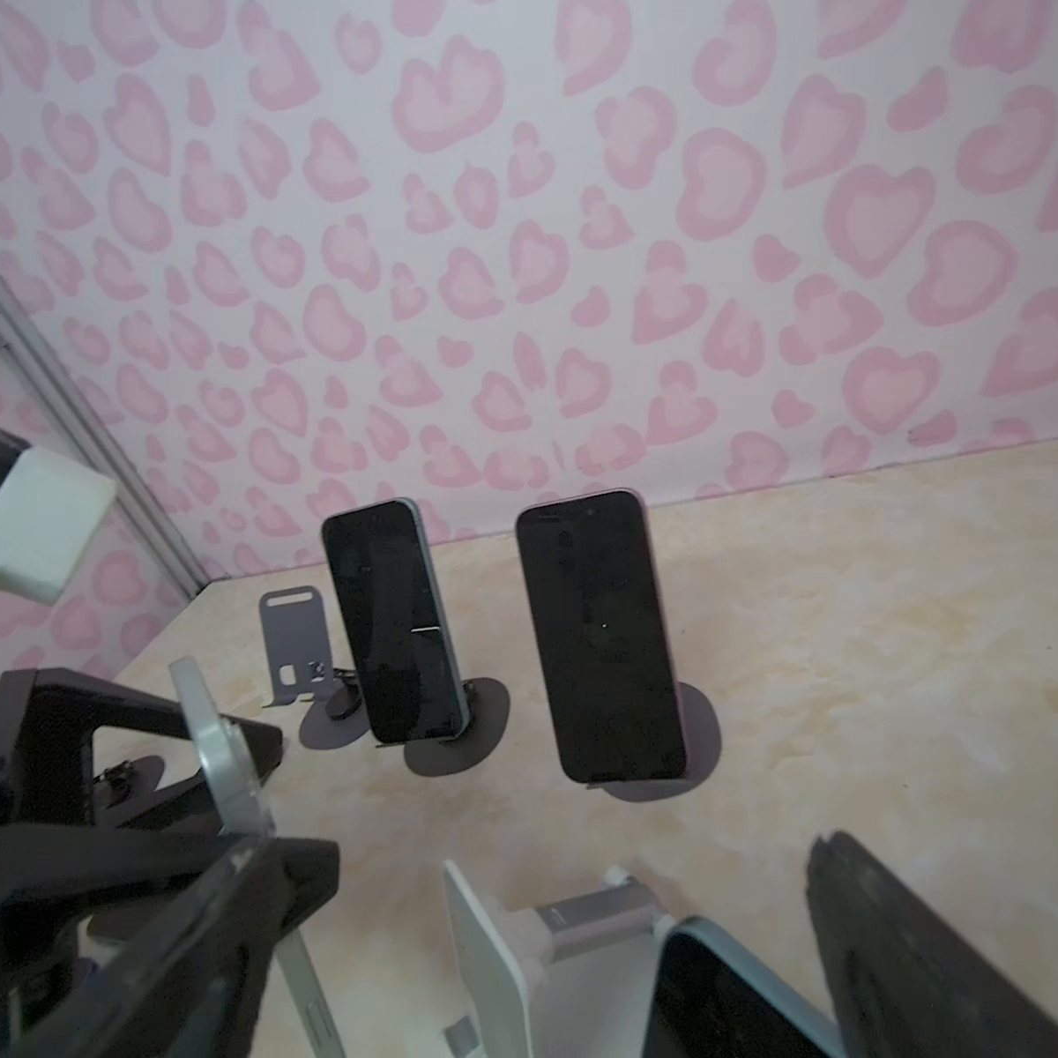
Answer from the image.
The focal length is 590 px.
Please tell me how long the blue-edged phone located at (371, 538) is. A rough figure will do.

14 centimetres.

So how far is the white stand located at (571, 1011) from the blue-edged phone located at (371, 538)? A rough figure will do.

26 centimetres.

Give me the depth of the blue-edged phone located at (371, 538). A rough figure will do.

37 centimetres.

